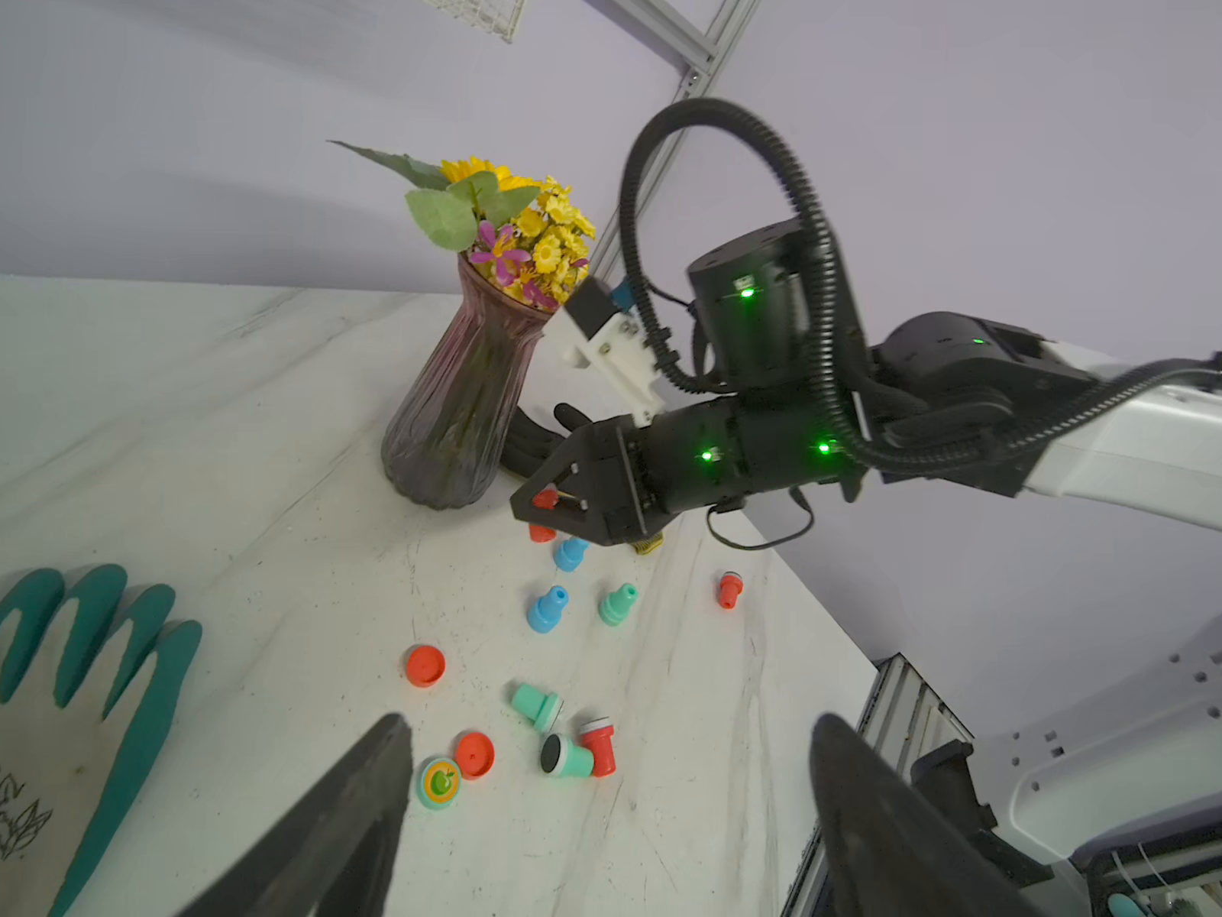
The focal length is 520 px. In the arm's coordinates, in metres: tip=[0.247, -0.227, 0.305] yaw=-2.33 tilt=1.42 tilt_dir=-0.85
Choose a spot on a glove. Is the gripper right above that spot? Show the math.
Glove: pixel (21, 778)
Where the gripper would land: below the image
Gap right in the image ≈ -0.160 m
Gap up in the image ≈ 0.059 m
Image right, in the arm's axes = (cos(yaw), sin(yaw)) = (cos(-2.33), sin(-2.33)) = (-0.688, -0.725)
Image up, in the arm's axes = (-sin(yaw), cos(yaw)) = (0.725, -0.688)
Move = gap right × image right + gap up × image up = -0.160 × (-0.688, -0.725) + 0.059 × (0.725, -0.688) = (0.153, 0.075) m
New position = tip + move = (0.247, -0.227) + (0.153, 0.075) = (0.400, -0.152) m
Distance to move = √(0.153² + 0.075²) = 0.170 m
Lined up (within 0.02 m)? 0.170 ≥ 0.02, so no
